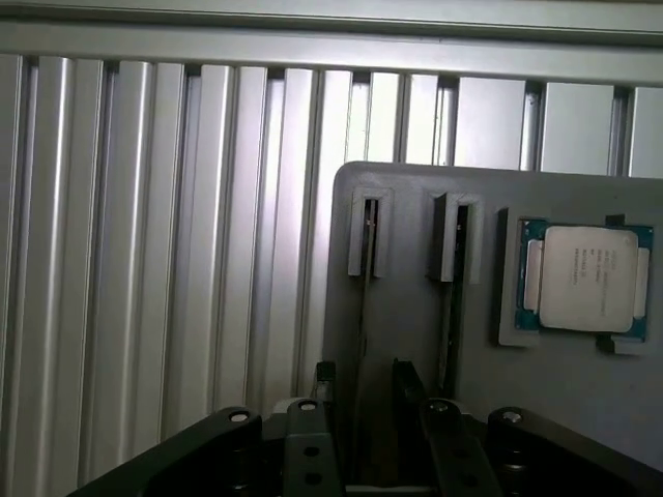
What gripper opening do I need for the processor chip at (581, 278)?
1) 6.1 cm
2) 3.9 cm
=> 2
Measure the straight-line distance from the grey holder plate at (415, 198) to the ram at (363, 300).
1) 1.8 cm
2) 3.0 cm
3) 5.1 cm
4) 1.1 cm
=> 3
the depth at the processor chip at (581, 278)?
1) 32.2 cm
2) 16.3 cm
3) 4.2 cm
4) 8.3 cm
=> 2
